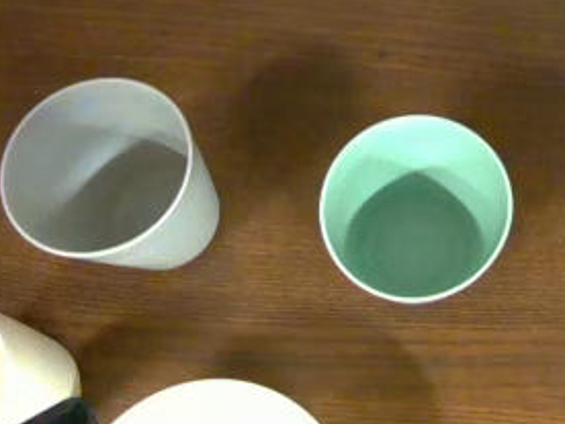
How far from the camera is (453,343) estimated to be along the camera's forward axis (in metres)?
0.325

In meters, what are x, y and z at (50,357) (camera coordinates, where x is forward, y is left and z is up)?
(0.320, 0.098, -0.063)

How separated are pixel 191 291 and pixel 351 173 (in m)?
0.116

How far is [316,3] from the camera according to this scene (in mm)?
394

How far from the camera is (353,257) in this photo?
1.028ft

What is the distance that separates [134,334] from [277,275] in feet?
0.250

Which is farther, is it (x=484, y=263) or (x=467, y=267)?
(x=467, y=267)

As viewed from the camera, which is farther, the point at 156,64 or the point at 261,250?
the point at 156,64

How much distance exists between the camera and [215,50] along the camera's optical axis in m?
0.396

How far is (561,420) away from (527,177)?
4.97 inches

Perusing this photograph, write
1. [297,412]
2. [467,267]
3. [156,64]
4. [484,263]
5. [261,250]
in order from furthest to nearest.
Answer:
[156,64], [261,250], [467,267], [297,412], [484,263]

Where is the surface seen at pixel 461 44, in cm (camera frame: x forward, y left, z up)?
(37.0, -10.3, 9.7)

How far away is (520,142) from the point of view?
0.347 metres

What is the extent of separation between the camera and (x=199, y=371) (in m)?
0.346

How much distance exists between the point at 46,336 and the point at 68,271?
0.041m

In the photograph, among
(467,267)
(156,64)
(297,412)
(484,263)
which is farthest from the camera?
(156,64)

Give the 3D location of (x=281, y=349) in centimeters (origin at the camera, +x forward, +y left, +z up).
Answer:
(34.1, -0.1, -6.8)

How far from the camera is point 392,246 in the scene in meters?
0.339

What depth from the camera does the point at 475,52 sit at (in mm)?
367

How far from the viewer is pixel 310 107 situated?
0.376 m

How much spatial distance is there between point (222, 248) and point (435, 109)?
13.7cm

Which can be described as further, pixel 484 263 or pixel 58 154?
pixel 58 154

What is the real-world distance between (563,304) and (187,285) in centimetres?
19.3
